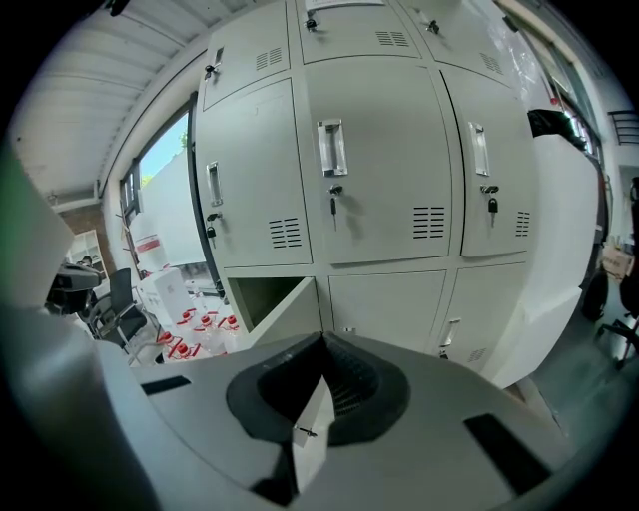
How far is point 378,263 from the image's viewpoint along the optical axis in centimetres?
30.9

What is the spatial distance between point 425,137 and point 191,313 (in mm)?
1718

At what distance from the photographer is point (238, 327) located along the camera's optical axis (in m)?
0.892

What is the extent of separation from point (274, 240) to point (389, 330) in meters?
0.377

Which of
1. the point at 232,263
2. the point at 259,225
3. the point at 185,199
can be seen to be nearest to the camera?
the point at 259,225

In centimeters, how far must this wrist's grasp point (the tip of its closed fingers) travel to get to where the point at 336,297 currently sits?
25.6

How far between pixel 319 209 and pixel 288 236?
0.303ft

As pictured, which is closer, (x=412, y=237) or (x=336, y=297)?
(x=412, y=237)

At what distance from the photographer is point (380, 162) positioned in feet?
0.802

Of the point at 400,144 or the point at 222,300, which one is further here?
the point at 222,300

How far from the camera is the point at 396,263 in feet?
0.990

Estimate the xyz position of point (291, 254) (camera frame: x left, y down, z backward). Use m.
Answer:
(0.069, -0.010, -0.340)

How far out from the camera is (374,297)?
1.105 feet

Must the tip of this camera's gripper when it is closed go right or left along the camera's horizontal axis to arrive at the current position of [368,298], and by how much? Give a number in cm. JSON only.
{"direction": "right", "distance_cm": 12.0}

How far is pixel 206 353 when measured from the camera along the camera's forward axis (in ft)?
2.317

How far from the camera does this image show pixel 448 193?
0.235m

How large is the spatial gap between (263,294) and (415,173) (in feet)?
1.870

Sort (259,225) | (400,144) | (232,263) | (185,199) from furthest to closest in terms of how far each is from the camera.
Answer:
(185,199), (232,263), (259,225), (400,144)

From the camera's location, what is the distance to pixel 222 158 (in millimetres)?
292

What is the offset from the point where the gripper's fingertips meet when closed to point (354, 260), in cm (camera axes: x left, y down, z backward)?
(-7.8, -4.7, -20.5)

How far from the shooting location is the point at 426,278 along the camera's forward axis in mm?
299

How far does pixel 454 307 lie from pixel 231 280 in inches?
25.03

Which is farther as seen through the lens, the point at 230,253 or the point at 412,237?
the point at 230,253

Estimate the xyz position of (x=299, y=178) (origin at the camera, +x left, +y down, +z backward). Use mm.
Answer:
(45, -163, -282)

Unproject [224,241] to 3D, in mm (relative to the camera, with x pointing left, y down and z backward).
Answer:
(262, -47, -364)

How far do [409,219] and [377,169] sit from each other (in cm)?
11.5

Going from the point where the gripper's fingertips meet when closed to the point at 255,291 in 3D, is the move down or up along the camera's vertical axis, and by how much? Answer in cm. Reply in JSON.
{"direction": "down", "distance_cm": 6.4}
